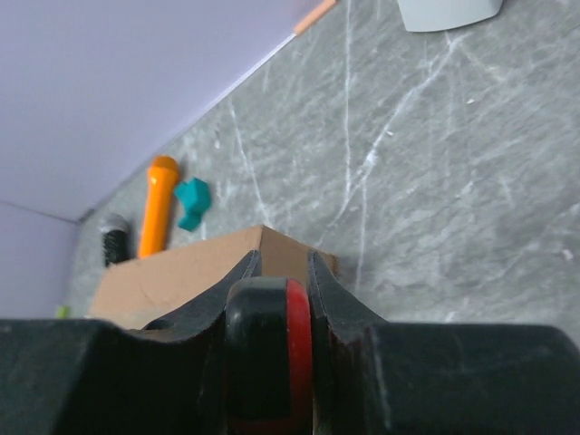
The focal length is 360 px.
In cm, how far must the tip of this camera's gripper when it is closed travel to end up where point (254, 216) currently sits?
30.4

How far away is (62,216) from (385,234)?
86.4 cm

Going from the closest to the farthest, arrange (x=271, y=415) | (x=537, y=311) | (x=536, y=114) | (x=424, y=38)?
(x=271, y=415)
(x=537, y=311)
(x=536, y=114)
(x=424, y=38)

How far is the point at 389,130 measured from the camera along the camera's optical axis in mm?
360

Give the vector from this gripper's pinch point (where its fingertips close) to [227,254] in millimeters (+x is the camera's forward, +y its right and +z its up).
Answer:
(134, -50, -12)

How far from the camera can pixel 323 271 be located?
0.12 m

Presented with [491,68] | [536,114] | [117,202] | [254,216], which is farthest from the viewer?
[117,202]

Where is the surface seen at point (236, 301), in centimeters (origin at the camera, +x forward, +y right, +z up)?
(8.2, -1.4, -2.0)

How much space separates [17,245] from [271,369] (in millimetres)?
927

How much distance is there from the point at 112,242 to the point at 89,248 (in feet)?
0.70

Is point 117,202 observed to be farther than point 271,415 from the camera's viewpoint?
Yes

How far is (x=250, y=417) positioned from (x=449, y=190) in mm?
268

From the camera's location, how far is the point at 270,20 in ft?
1.78

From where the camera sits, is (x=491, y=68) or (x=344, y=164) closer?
(x=491, y=68)

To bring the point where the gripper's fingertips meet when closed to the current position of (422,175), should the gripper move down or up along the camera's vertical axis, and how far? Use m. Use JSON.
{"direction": "up", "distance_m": 0.054}

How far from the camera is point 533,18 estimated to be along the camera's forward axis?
0.993 feet

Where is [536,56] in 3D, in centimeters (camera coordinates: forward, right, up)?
(29.0, 19.7, 13.1)

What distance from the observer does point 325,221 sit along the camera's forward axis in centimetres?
37.2

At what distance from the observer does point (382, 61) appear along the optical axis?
0.40 metres

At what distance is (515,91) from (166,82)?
52.9 centimetres

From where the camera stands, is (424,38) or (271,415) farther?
(424,38)

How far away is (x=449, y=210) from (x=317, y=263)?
0.658ft

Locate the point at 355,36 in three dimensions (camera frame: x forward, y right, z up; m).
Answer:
(0.444, 0.074, 0.224)

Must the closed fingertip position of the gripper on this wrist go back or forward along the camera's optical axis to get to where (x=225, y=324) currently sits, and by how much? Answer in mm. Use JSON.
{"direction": "back", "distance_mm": 69}

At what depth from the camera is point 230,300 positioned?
0.08 metres

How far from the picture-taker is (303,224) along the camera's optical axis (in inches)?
15.40

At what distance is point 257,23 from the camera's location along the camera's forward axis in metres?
0.54
